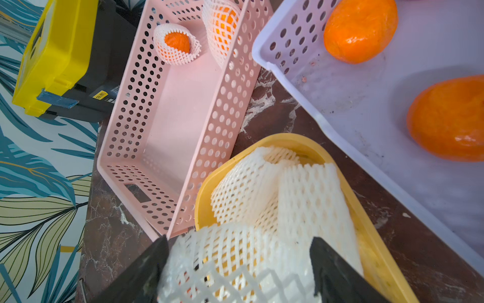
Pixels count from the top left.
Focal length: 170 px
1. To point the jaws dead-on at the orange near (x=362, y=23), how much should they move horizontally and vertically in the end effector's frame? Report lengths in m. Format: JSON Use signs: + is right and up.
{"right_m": 0.115, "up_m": 0.115}
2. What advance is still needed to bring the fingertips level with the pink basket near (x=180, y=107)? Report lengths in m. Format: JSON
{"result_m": 0.286}
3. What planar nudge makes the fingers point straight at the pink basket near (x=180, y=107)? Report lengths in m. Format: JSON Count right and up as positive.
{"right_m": -0.121, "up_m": 0.002}
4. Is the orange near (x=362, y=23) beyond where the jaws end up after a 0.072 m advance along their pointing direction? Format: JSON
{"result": true}
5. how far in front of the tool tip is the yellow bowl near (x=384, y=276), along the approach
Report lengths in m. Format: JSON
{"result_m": 0.007}
